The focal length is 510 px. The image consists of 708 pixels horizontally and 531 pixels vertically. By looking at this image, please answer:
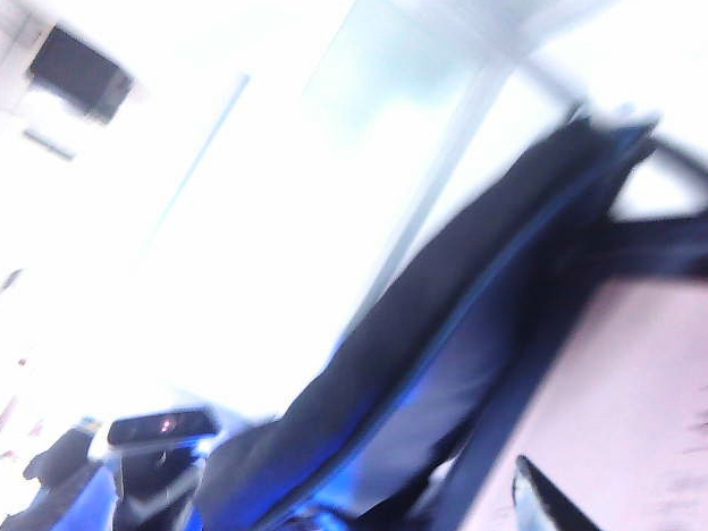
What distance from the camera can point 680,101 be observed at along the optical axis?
0.468 meters

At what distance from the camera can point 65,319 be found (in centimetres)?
56.2

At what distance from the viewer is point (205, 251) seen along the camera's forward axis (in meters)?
0.600

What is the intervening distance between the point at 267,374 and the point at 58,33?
327.1 centimetres

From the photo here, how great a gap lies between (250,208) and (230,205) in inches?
0.87

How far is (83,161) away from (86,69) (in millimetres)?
603

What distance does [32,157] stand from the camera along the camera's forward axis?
3.370 metres

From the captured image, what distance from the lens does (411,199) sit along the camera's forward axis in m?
0.665

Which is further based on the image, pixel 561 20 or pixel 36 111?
pixel 36 111

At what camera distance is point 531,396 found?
353 mm

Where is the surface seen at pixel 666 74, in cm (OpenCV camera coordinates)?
(30.4, -18.6, 49.8)

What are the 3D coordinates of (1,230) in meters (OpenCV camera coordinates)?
(-2.261, -0.222, 3.362)

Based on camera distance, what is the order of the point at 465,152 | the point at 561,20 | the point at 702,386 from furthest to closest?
the point at 465,152
the point at 561,20
the point at 702,386

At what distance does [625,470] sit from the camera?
0.898 feet

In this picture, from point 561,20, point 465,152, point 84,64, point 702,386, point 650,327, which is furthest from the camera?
point 84,64

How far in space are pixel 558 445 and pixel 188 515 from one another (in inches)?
8.70

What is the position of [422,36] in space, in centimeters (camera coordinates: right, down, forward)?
(8.6, -28.6, 64.8)

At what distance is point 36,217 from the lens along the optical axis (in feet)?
11.117

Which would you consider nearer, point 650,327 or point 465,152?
point 650,327

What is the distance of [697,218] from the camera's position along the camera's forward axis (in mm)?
301

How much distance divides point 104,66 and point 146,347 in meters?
3.092

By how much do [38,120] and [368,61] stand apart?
11.414 ft

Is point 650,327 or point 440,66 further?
point 440,66
